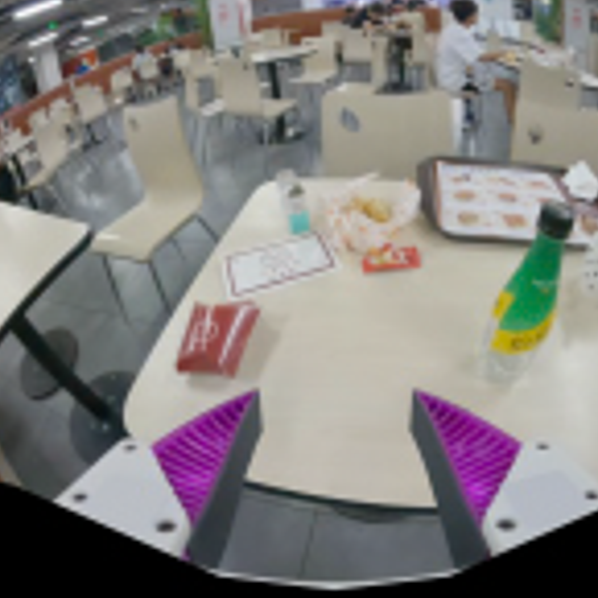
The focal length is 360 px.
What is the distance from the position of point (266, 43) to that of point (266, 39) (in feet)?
0.212

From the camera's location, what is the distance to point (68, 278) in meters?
1.905

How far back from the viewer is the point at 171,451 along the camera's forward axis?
0.333 feet

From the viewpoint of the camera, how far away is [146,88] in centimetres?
518.6

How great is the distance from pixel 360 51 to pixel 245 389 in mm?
3692

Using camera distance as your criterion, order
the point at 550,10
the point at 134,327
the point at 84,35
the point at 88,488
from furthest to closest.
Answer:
1. the point at 84,35
2. the point at 550,10
3. the point at 134,327
4. the point at 88,488

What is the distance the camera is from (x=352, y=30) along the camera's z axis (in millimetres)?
3034

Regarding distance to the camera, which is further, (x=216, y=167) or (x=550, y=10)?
(x=550, y=10)

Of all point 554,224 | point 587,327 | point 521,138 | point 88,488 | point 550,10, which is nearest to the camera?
point 88,488

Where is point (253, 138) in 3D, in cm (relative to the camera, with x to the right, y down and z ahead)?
(-42.6, -139.9, 293.8)

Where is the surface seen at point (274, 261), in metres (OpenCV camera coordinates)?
(-0.040, -0.058, 0.565)

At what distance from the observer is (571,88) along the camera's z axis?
1.140 m

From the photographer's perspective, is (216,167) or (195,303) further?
(216,167)

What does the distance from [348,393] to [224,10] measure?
7.092m

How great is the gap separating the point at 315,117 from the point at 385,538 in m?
3.287

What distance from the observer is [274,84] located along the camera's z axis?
2462 mm

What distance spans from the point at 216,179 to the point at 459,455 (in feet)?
8.496

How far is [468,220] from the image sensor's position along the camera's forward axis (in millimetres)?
556

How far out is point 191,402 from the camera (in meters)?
0.408

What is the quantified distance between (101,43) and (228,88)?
6.826m

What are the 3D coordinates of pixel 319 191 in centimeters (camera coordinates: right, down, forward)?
(3.9, -21.3, 69.7)

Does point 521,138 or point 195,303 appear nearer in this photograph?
point 195,303

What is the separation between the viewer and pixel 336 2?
200.52 inches
